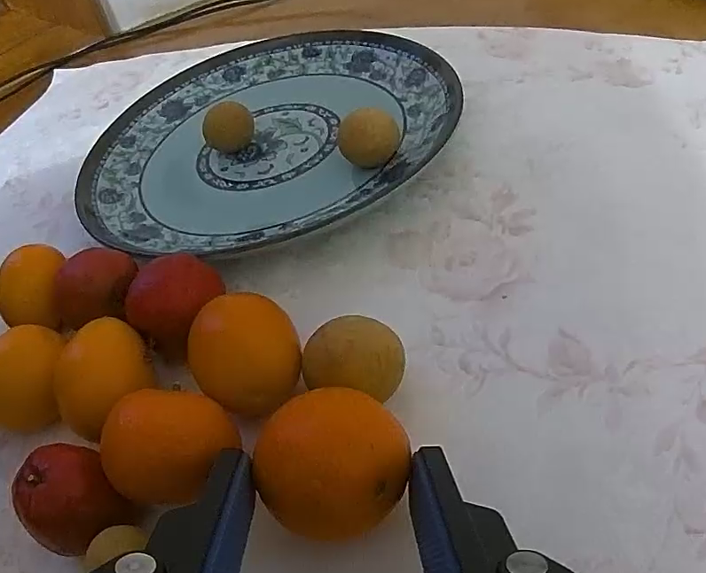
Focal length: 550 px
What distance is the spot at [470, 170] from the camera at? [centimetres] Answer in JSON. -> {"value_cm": 20.7}
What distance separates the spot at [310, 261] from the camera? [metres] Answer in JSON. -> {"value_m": 0.189}
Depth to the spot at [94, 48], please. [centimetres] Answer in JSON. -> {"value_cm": 46.3}
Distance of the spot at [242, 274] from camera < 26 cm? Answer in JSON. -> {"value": true}
